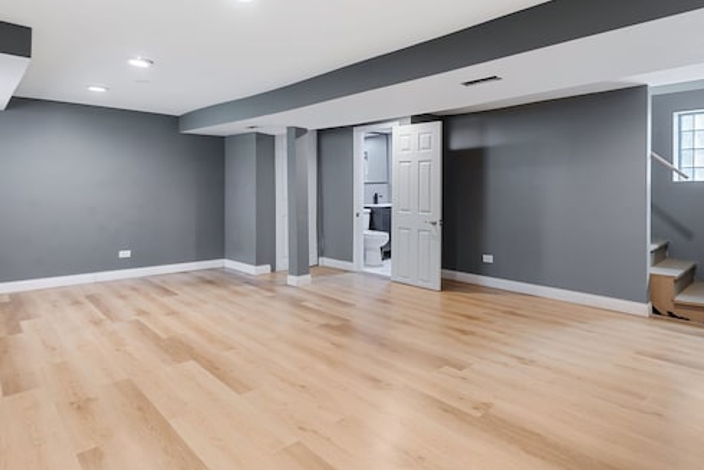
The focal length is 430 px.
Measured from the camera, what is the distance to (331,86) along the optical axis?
4017 mm

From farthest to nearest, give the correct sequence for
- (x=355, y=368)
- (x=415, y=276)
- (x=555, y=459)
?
(x=415, y=276)
(x=355, y=368)
(x=555, y=459)

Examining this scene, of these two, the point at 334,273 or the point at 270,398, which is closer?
the point at 270,398

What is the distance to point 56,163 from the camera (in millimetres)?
5724

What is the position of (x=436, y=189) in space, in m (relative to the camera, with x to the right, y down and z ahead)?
(1.09, -0.60, 5.42)

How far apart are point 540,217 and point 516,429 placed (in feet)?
11.1

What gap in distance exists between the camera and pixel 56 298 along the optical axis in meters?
5.22

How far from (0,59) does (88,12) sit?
0.89m

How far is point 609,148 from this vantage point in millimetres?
4514

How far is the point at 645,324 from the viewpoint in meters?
4.04

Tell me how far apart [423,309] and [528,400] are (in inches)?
79.8

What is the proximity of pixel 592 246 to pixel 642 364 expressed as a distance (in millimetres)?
1853

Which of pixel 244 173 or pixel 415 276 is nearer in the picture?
pixel 415 276

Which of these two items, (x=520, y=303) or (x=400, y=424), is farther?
(x=520, y=303)

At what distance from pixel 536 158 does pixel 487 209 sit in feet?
2.96

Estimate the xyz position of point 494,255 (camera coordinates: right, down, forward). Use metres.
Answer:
(1.91, 0.26, 5.62)

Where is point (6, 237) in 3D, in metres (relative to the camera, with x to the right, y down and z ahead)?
(-4.24, 0.02, 5.43)

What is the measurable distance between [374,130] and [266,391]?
4835 millimetres

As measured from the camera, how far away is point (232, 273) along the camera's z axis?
6738 millimetres

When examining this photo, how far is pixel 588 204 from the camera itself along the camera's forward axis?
4713mm

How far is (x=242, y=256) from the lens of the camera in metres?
6.94

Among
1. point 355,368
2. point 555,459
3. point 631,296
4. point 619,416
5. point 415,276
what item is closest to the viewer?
point 555,459

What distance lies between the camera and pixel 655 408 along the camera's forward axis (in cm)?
248
